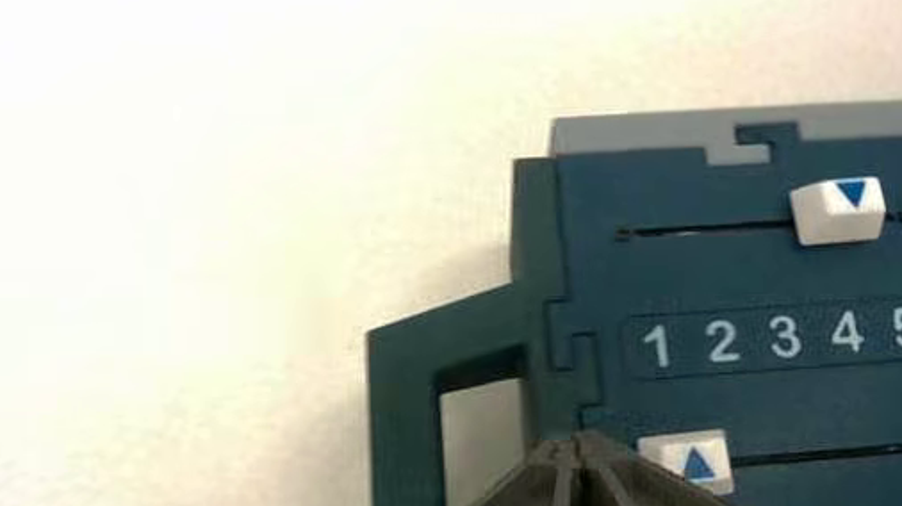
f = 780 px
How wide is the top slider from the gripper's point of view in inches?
0.8 in.
